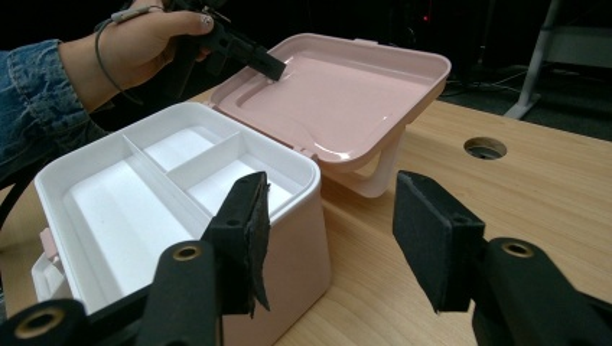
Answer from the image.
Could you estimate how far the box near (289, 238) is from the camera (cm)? 20.7 cm
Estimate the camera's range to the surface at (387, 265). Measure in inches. 11.8 in
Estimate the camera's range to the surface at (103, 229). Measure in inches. 9.5 in
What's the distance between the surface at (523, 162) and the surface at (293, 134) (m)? 0.284 m
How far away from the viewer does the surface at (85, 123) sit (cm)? 32.8 cm
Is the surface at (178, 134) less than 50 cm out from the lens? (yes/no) yes
